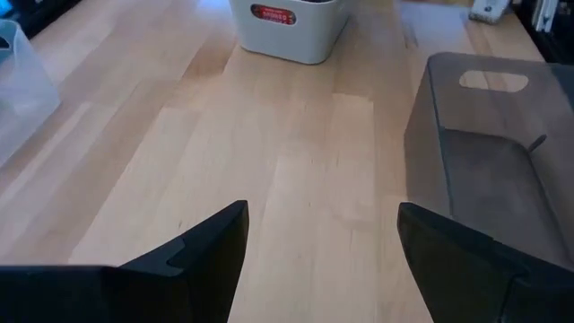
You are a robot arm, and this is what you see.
Which is at a greater distance from the camera, the point at (349, 306) or the point at (508, 133)?
I'd go with the point at (508, 133).

Does the point at (273, 262) appear closer to the camera than the point at (12, 190) in this picture?
Yes.

how far is it the point at (508, 133) to the point at (537, 139)
Approximately 1.0 inches.

Which object lies further away from the lens, the point at (420, 62) or the point at (263, 186)?
It would be the point at (420, 62).

Determine the distance from the point at (263, 186) to the point at (420, 62).
Best guess: 11.0 inches.

What's the distance to the point at (537, 139) from the camera position?
The camera is 11.1 inches from the point at (537, 139).

